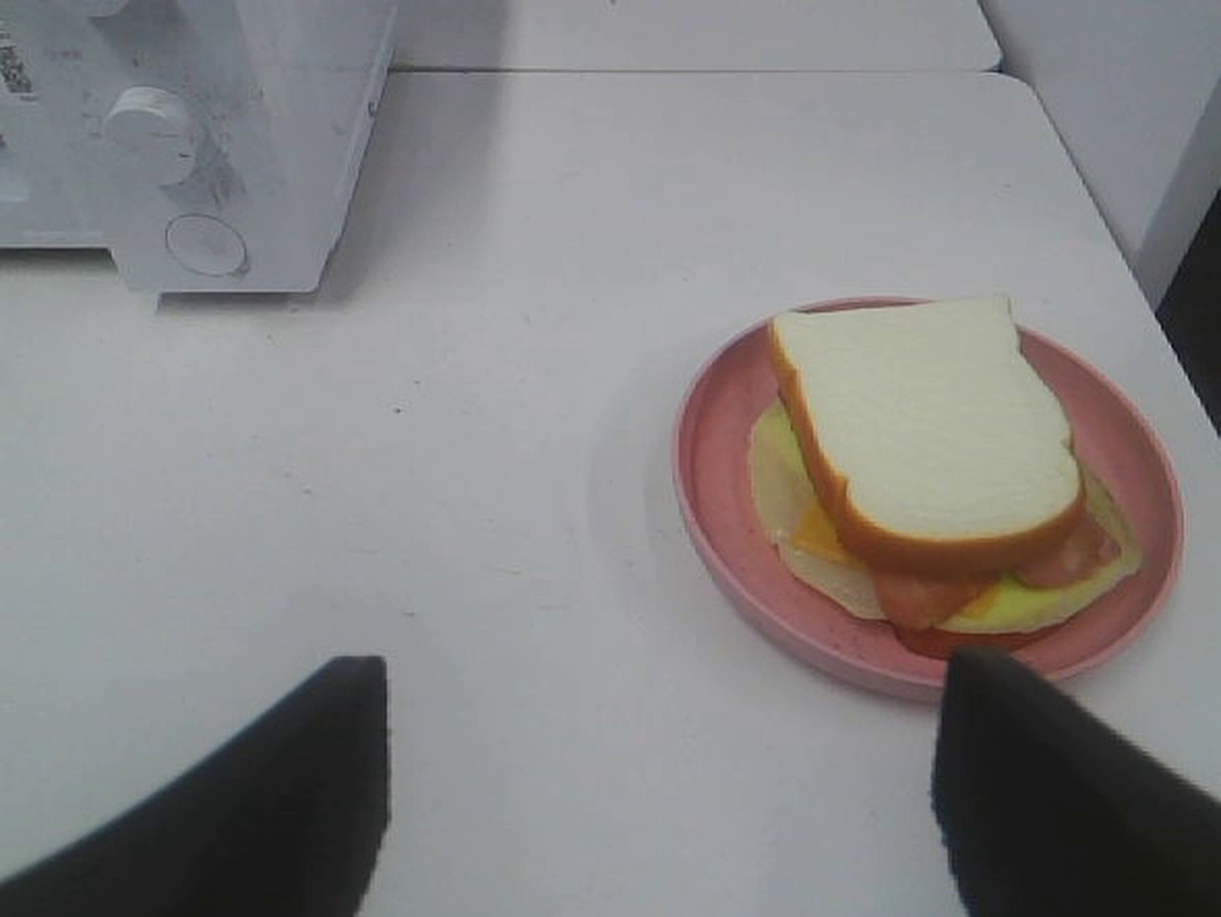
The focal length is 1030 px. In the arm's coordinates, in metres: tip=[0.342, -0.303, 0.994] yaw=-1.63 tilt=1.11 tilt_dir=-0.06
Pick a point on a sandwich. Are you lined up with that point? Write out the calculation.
Sandwich: pixel (928, 425)
Going straight down, the gripper lands: below the image
Gap right in the image ≈ 0.114 m
Gap up in the image ≈ 0.230 m
Image right, in the arm's axes = (cos(yaw), sin(yaw)) = (cos(-1.63), sin(-1.63)) = (-0.059, -0.998)
Image up, in the arm's axes = (-sin(yaw), cos(yaw)) = (0.998, -0.059)
Move = gap right × image right + gap up × image up = 0.114 × (-0.059, -0.998) + 0.230 × (0.998, -0.059) = (0.223, -0.127) m
Goal = tip + move = (0.342, -0.303) + (0.223, -0.127) = (0.565, -0.430) m
Length of the move = √(0.223² + (-0.127)²) = 0.257 m
Lined up (within 0.02 m)? 0.257 ≥ 0.02, so no
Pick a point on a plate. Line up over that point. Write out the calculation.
Plate: pixel (717, 530)
Going straight down, the gripper lands: below the image
Gap right in the image ≈ 0.032 m
Gap up in the image ≈ 0.210 m
Image right, in the arm's axes = (cos(yaw), sin(yaw)) = (cos(-1.63), sin(-1.63)) = (-0.059, -0.998)
Image up, in the arm's axes = (-sin(yaw), cos(yaw)) = (0.998, -0.059)
Move = gap right × image right + gap up × image up = 0.032 × (-0.059, -0.998) + 0.210 × (0.998, -0.059) = (0.208, -0.044) m
Goal = tip + move = (0.342, -0.303) + (0.208, -0.044) = (0.550, -0.347) m
Length of the move = √(0.208² + (-0.044)²) = 0.213 m
Lined up already (within 0.02 m)? 0.213 ≥ 0.02, so no
